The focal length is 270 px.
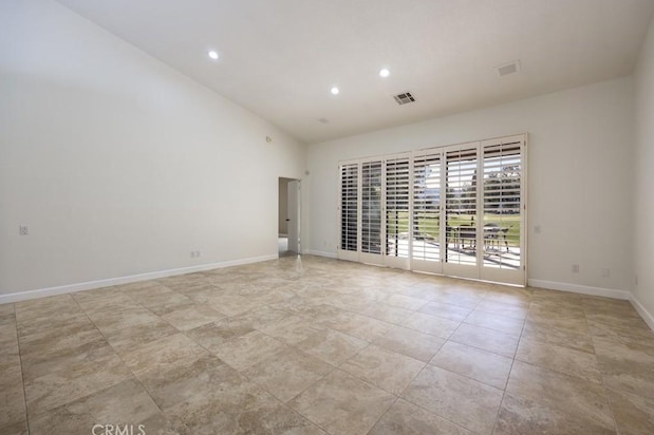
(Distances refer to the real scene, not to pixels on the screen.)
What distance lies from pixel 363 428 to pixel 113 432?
1.41 meters

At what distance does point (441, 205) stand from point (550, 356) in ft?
10.9

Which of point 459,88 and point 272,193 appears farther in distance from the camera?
point 272,193

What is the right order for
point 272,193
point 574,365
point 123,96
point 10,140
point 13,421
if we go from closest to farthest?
1. point 13,421
2. point 574,365
3. point 10,140
4. point 123,96
5. point 272,193

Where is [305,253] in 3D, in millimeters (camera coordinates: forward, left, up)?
(7951, 629, -1084)

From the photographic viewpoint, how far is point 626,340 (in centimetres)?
266

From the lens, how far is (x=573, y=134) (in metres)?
4.21

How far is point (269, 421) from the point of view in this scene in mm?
1586

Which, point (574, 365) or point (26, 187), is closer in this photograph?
point (574, 365)

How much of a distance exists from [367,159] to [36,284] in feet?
20.9

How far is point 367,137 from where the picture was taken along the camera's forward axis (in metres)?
6.69

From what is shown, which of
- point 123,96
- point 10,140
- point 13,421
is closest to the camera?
point 13,421

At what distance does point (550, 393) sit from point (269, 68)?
5.37 m

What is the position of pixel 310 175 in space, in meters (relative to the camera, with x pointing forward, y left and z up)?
(7.97, 0.51, 1.25)

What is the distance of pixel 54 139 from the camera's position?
3891mm

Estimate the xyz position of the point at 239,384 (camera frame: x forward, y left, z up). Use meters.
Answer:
(1.94, 0.63, -1.21)

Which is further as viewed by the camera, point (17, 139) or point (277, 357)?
point (17, 139)

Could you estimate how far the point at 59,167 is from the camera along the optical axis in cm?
394

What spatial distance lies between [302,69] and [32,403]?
4.91 m

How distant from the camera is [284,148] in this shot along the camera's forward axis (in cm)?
738

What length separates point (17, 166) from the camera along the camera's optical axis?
3636 millimetres

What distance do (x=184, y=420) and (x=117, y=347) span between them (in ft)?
4.63

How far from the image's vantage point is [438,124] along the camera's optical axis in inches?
216
